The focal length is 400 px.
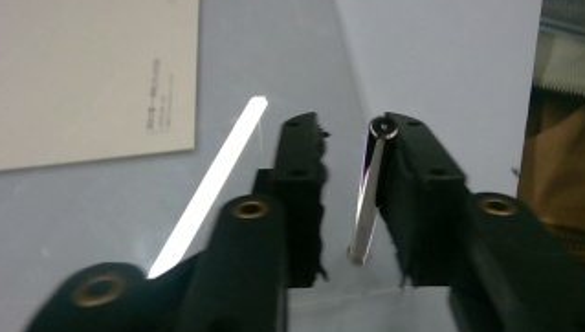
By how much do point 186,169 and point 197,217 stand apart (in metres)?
0.021

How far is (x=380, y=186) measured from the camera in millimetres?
102

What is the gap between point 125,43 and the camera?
0.195 metres

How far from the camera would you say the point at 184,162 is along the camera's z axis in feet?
0.514

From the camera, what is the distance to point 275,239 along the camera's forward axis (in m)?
0.070

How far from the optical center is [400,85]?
6.84 inches

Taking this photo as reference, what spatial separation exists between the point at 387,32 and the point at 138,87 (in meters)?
0.119

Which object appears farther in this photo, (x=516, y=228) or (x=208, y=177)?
(x=208, y=177)

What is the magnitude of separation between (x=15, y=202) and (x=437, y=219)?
0.148 meters

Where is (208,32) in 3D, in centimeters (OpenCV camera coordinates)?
(-4.1, -6.5, 19.7)

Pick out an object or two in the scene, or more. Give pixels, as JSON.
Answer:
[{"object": "thin metal pin", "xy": [369, 200]}]

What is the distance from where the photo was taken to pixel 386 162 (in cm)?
9.8

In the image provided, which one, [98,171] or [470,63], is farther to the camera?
[470,63]

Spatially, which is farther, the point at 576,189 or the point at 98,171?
the point at 576,189

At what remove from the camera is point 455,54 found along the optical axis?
18.3 cm

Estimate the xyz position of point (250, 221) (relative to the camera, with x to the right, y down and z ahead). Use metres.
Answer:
(-0.008, 0.010, 0.075)

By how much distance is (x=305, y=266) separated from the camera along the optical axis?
0.290 feet

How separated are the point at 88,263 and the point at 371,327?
0.094 meters
